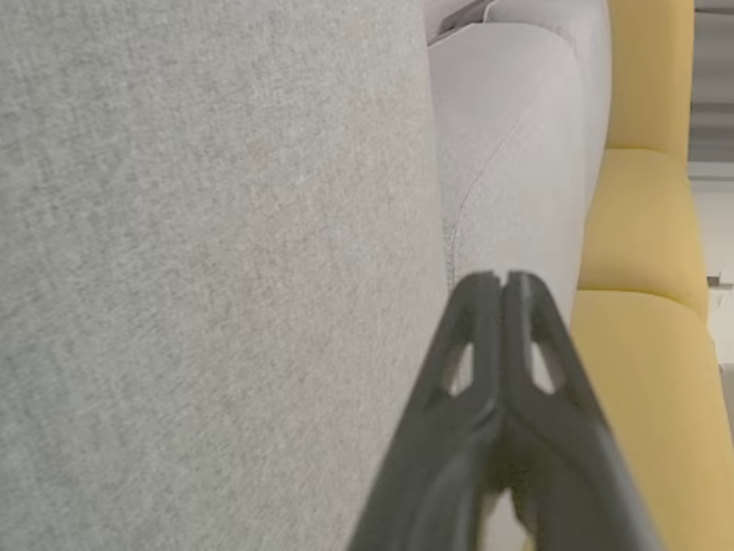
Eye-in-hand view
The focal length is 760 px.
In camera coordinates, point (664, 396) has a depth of 51.9 inches.
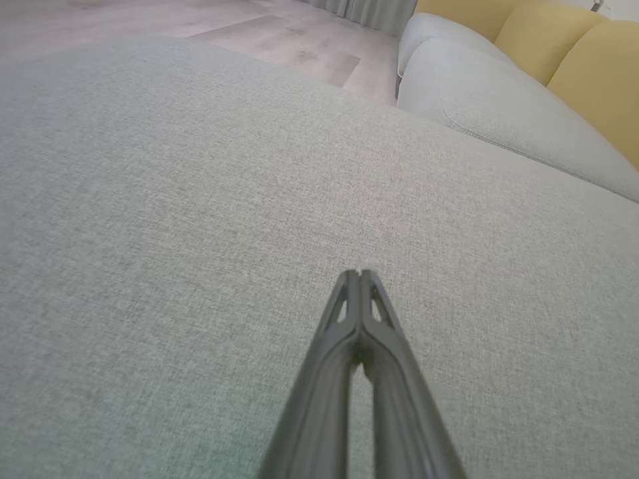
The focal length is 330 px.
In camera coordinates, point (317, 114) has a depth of 12.2 inches.
